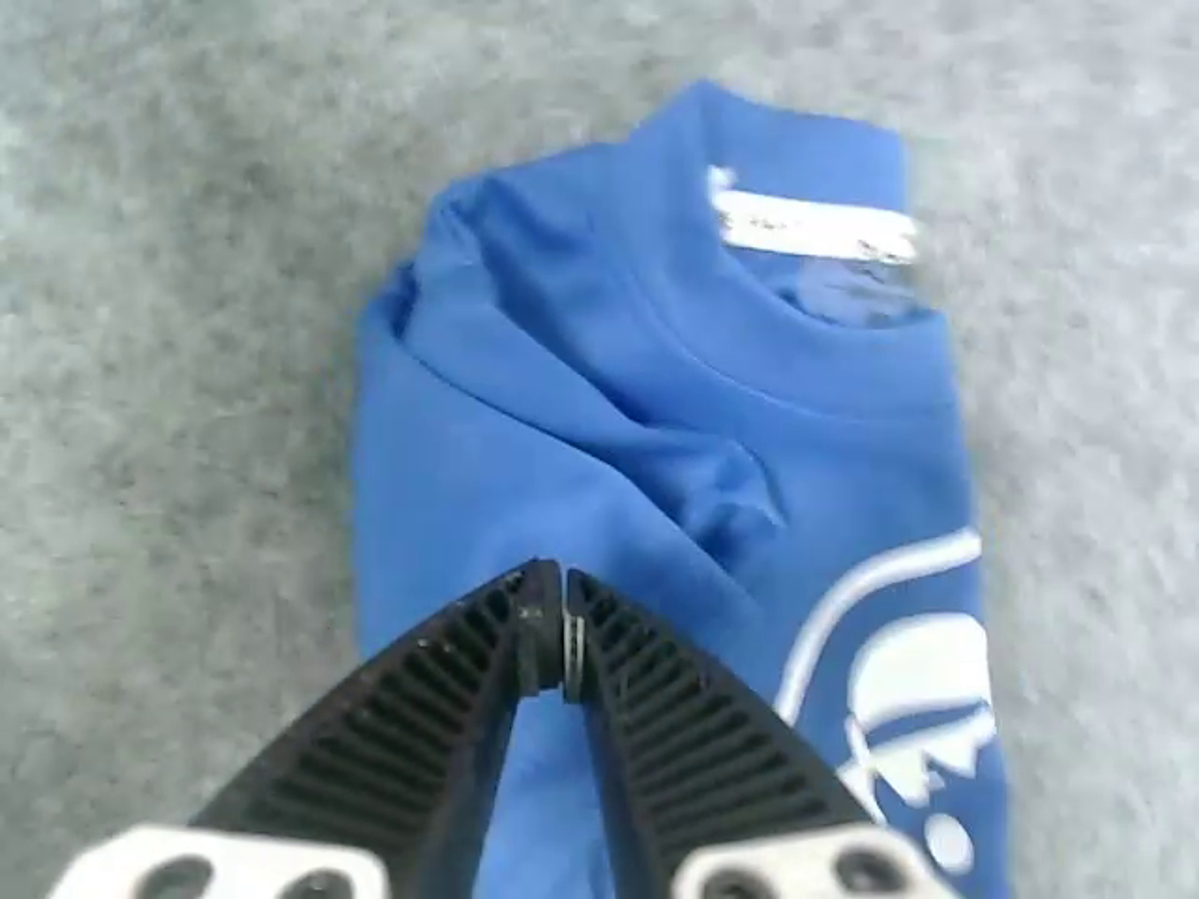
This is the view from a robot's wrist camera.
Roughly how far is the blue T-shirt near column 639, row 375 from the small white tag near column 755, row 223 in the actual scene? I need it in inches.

1.5 in.

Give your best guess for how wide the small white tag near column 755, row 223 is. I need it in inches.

0.4 in.

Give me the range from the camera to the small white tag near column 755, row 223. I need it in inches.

6.6 in.

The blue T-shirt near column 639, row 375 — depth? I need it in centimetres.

16.6 cm.

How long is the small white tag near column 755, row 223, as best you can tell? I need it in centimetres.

4.1 cm.

